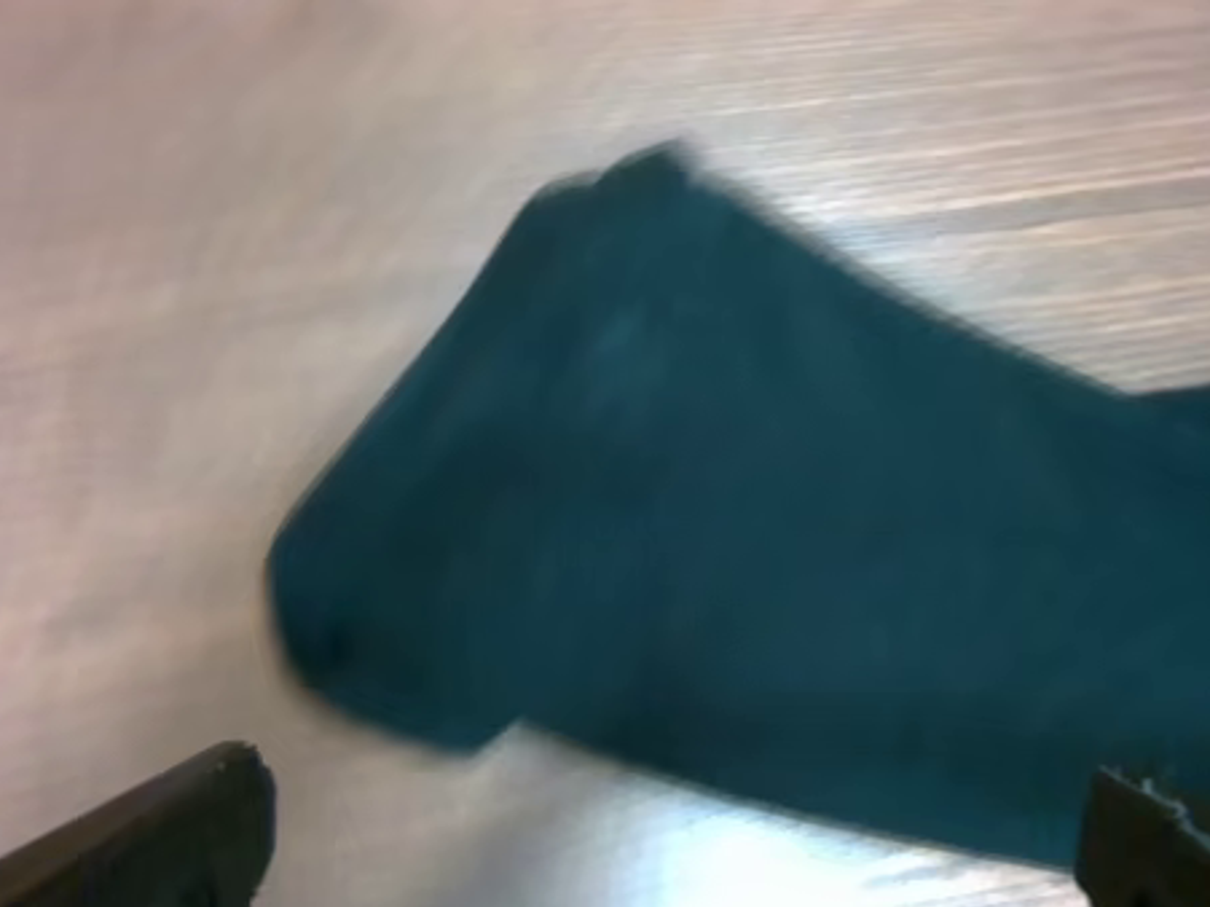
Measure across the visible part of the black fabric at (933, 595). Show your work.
True span ≈ 16.7 cm
Edge pixels: (888, 830), (983, 337)
Apparent span = sqrt((983 - 888)^2 + (830 - 337)^2) = 502 px
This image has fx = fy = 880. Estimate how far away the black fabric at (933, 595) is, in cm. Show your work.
Distance from the camera = focal length * true span / apparent span = 880 * 16.7 / 502 = 29.3 cm
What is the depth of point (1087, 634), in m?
0.284
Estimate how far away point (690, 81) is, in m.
0.302
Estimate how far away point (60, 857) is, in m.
0.067
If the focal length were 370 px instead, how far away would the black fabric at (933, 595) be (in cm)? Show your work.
Distance from the camera = focal length * true span / apparent span = 370 * 16.7 / 502 = 12.3 cm
